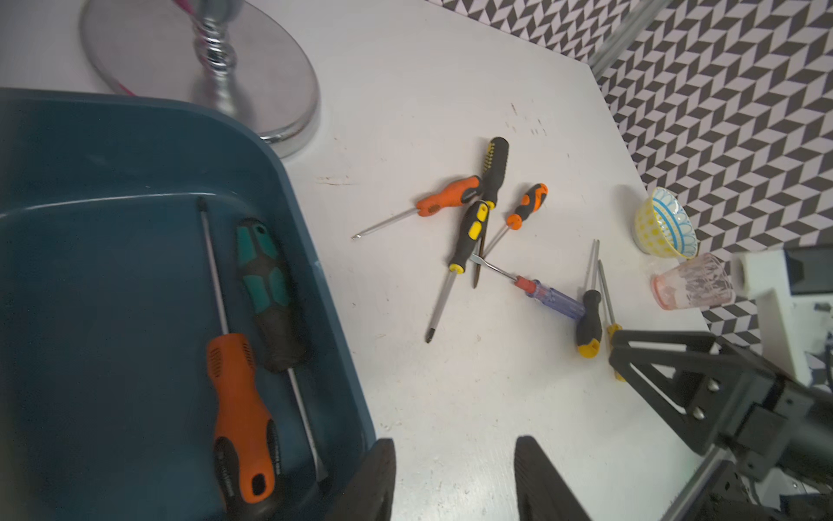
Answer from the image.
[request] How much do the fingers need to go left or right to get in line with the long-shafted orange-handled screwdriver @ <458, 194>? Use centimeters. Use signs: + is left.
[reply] -2.2
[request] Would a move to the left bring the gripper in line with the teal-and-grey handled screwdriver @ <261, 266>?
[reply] yes
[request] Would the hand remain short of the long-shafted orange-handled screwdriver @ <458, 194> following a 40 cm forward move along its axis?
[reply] no
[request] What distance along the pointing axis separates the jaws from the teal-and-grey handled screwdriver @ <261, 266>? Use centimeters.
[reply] 10.8
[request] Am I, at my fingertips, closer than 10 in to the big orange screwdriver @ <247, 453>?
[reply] yes
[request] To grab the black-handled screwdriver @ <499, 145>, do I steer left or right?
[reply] right
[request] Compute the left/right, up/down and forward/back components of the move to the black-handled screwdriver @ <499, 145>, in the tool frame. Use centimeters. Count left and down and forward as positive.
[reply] (-7.6, -6.1, 33.3)
